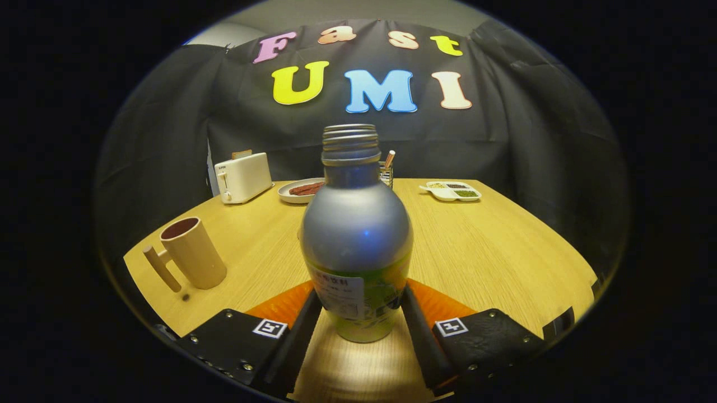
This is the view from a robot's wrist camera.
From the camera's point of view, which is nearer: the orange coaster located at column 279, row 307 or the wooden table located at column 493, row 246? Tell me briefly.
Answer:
the orange coaster
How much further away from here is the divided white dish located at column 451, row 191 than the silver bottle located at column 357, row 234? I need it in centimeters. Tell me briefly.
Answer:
Around 40.9 cm, I think.
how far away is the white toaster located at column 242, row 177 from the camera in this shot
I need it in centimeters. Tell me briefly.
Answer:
Estimated at 53.5 cm.
